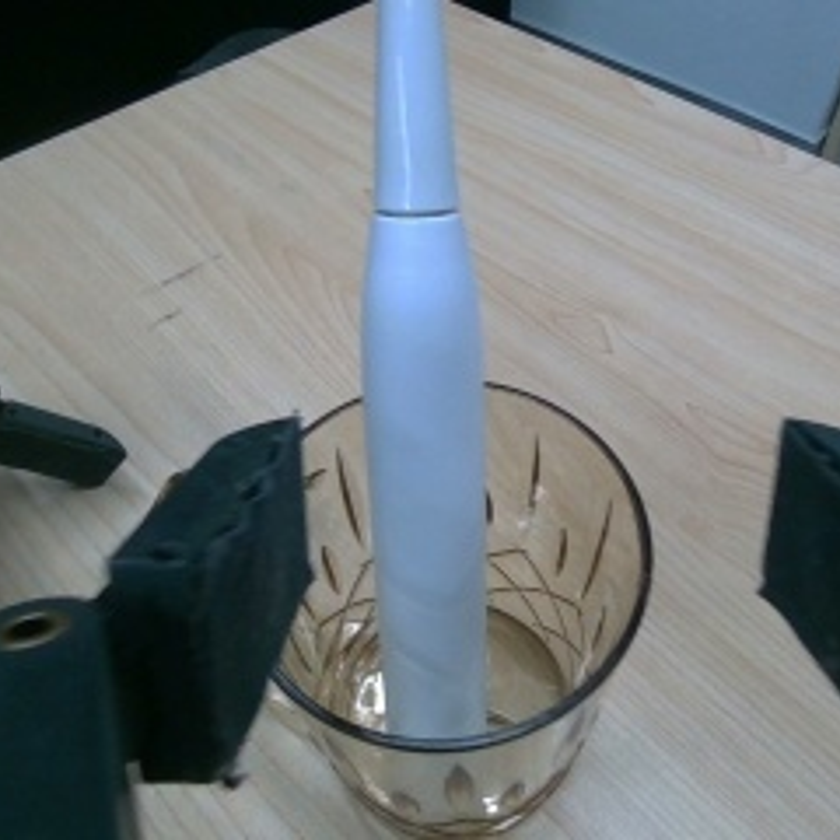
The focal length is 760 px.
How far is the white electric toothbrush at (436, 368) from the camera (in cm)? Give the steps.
True size ≈ 2.1 cm
Endpoints: (367, 370), (482, 367)
Apparent size = sqrt((482 - 367)^2 + (370 - 367)^2) = 115 px
Distance = focal length * true size / apparent size = 760 * 2.1 / 115 = 13.9 cm
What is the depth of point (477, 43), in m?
0.469
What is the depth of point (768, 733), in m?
0.215
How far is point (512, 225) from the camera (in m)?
0.359
